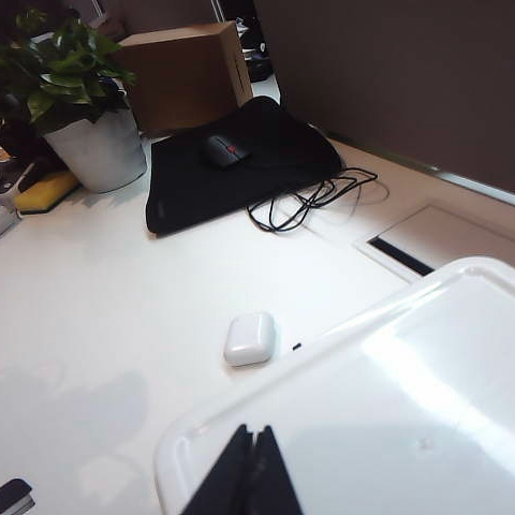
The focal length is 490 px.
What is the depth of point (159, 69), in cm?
91.1
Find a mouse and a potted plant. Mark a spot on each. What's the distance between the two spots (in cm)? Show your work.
Mouse: at (221, 150), depth ≈ 74.6 cm
Potted plant: at (52, 83), depth ≈ 68.7 cm
Difference in the image plane ≈ 24.1 cm
Depth difference = 74.6 − 68.7 = 5.9 cm
Distance = √(difference in the image plane² + depth difference²) = √(24.1² + 5.9²) = 24.8 cm
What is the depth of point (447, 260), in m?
0.480
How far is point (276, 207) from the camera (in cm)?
64.6
